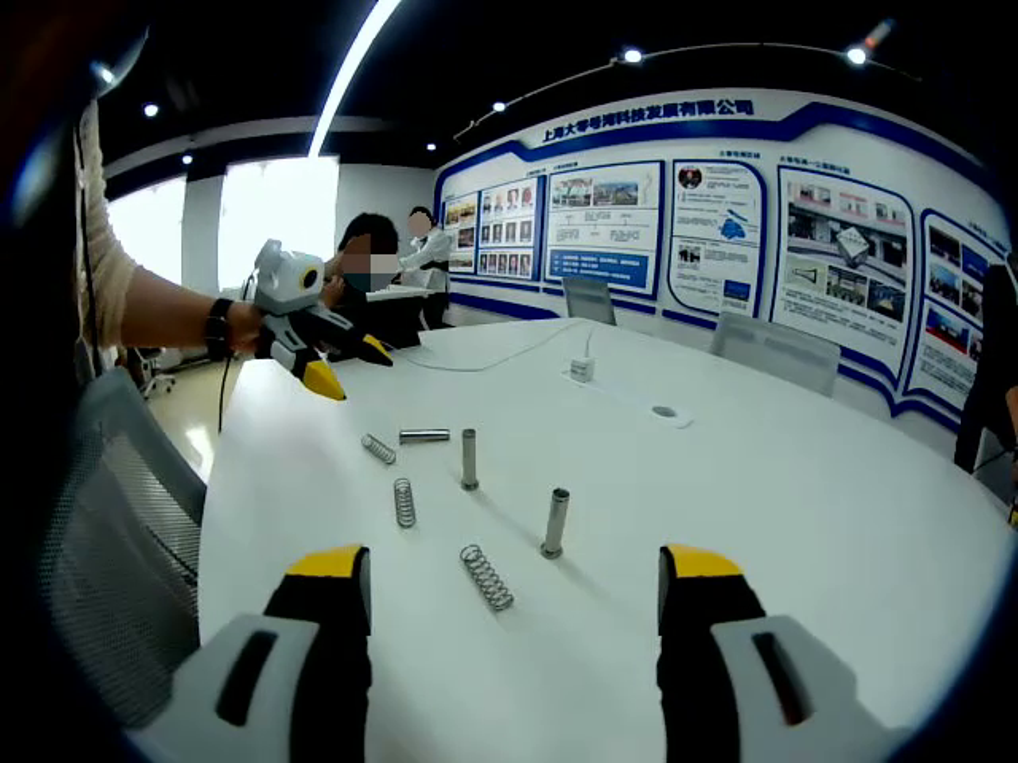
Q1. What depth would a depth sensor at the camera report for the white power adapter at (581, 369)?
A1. Maybe 0.571m.

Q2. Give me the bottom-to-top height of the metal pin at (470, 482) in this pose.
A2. It stands 0.056m high.

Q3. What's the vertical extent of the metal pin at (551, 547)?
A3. It's 0.058m tall.

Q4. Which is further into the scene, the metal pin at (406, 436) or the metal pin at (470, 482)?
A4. The farther one is the metal pin at (406, 436).

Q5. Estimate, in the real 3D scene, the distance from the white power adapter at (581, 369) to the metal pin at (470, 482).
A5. 0.339m

